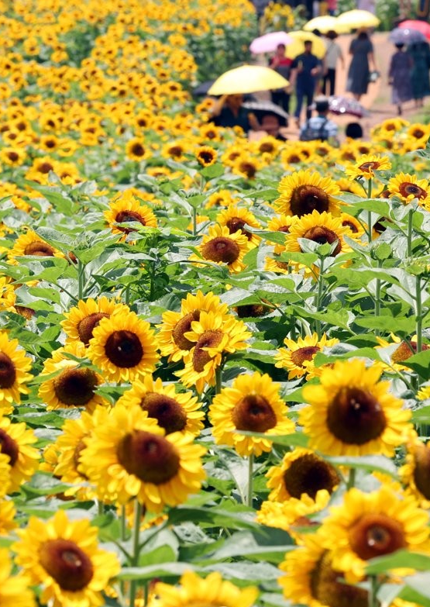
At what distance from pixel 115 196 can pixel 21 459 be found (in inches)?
186

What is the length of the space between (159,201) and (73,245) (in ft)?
6.89

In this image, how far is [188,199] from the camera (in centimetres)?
481

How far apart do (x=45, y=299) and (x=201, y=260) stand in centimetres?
56

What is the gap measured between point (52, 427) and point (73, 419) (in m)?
0.08

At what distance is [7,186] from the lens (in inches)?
308

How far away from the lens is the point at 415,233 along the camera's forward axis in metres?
4.14

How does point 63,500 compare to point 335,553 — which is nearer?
point 335,553

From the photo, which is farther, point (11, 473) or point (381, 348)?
point (381, 348)

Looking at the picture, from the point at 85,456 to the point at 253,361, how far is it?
1604 millimetres

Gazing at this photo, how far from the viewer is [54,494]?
240 cm

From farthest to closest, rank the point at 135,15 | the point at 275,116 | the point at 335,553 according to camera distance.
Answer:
the point at 135,15, the point at 275,116, the point at 335,553

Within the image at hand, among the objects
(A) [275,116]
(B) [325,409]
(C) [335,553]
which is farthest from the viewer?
(A) [275,116]

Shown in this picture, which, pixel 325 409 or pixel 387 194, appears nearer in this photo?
pixel 325 409

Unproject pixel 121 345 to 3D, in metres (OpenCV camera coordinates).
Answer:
(-0.24, 0.11, 2.92)

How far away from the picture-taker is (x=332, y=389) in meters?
2.06

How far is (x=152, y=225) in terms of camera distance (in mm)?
4597

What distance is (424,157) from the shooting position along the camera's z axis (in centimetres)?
442

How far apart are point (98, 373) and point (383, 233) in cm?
155

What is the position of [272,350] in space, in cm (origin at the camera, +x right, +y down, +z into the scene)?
(17, 14, 331)

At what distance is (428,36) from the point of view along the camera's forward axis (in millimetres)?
21970

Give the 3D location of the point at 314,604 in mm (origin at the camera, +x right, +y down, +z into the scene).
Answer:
(160, 485, 1823)

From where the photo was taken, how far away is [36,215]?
6.29m
